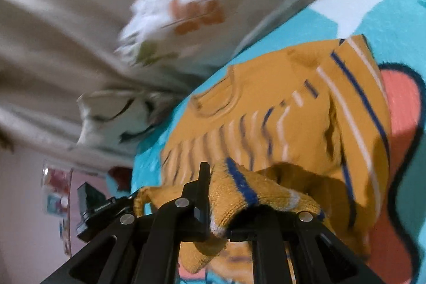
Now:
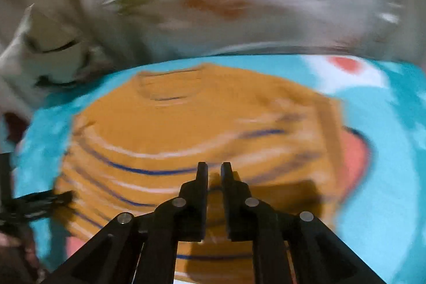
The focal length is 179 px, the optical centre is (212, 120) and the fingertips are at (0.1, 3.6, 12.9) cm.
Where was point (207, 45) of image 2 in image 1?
[225, 49]
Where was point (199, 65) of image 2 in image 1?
[229, 70]
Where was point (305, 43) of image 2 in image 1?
out of view
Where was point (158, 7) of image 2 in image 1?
[165, 47]
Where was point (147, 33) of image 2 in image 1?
[178, 66]
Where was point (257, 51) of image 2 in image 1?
[269, 28]
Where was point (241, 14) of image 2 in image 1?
[224, 10]
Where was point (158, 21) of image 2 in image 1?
[175, 56]
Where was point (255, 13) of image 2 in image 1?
[232, 2]
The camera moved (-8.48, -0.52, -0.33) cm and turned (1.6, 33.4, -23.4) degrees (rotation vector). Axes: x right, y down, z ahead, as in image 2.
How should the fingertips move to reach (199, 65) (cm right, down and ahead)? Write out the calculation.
Same point in image 1: (229, 70)
Lens distortion: small
Corrected for the turn = (229, 70) rotated by (-1.6, -33.4, 23.4) degrees = (141, 60)
Shift in x = 141 - 199 = -58 px
Pixels from centre = 141 - 212 = -71 px
Depth = (focal length * move right - pixels from centre * move ahead) / shift = (179 * (-8.48) - (-71) * (-0.33)) / (-58) = (-1517.92 - 23.43) / (-58) = -1541.35 / (-58) = 26.6 cm
Right of the camera: about -2.0 cm
Down from the camera: about -8.5 cm
From the fingertips = (right, down, depth) - fingertips = (-2.0, -8.5, 26.6) - (0.1, 3.6, 12.9) = (-2.1, -12.1, 13.7) cm
Would closing now pinch that exact spot? no
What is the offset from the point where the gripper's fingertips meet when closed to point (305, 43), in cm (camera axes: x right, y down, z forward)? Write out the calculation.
Same point in image 1: out of view, so can't triangulate
Depth by eye: about 23.5 cm
Right of the camera: about 14.7 cm
Down from the camera: about -12.2 cm
From the fingertips = (right, down, depth) - fingertips = (14.7, -12.2, 23.5) - (0.1, 3.6, 12.9) = (14.6, -15.8, 10.6) cm
Would closing now pinch that exact spot? no
